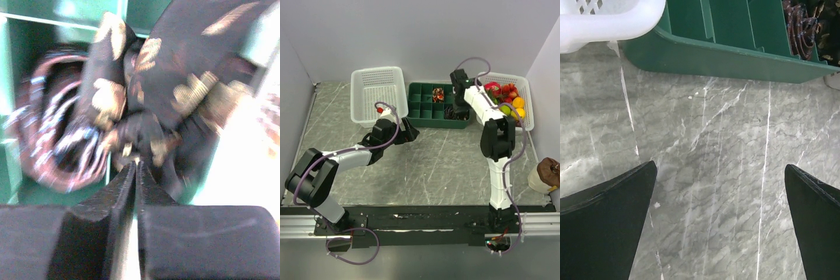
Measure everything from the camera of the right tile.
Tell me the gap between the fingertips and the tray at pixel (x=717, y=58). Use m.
0.112
